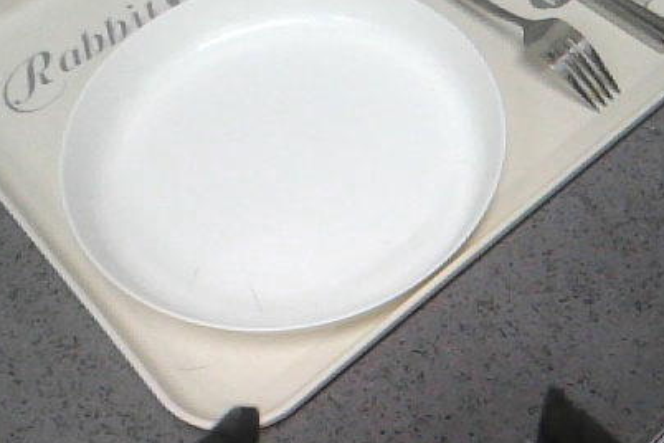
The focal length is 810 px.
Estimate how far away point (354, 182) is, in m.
0.343
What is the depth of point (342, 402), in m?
0.301
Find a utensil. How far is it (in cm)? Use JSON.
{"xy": [557, 47], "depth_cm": 35.7}
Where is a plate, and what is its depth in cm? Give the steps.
Pixel: (281, 157)
Opposite edges: (61, 152), (502, 152)
Apparent size = 502 - 61 = 441 px
Actual size: about 18.3 cm
Distance = focal length * actual size / apparent size = 810 * 18.3 / 441 = 33.6 cm
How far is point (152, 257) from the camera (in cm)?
32.9
